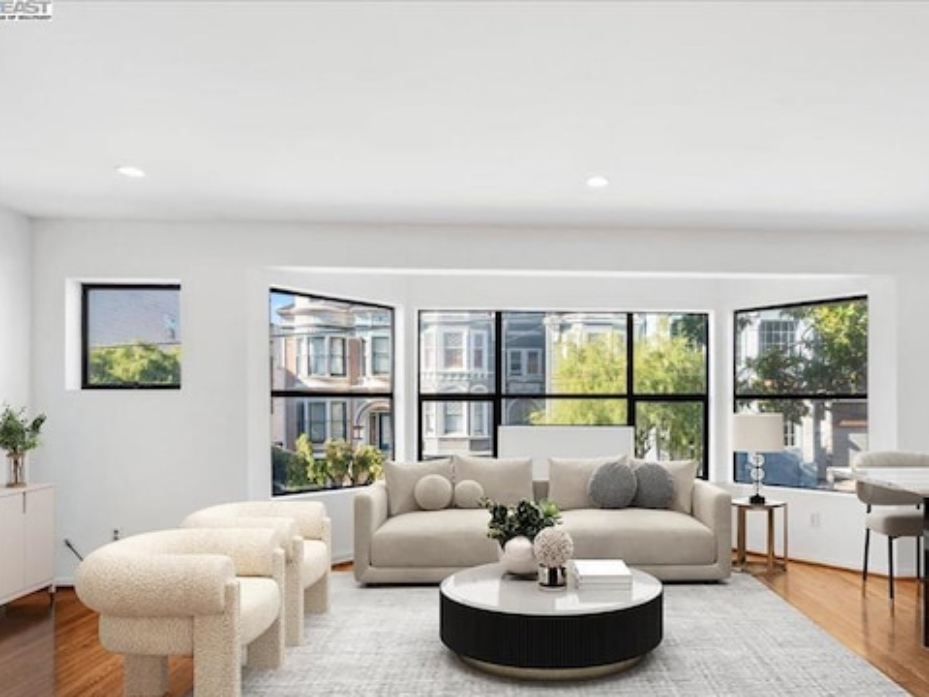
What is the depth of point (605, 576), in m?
3.85
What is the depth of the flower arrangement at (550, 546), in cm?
387.3
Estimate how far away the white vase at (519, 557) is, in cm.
406.6
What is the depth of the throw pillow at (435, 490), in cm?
573.8
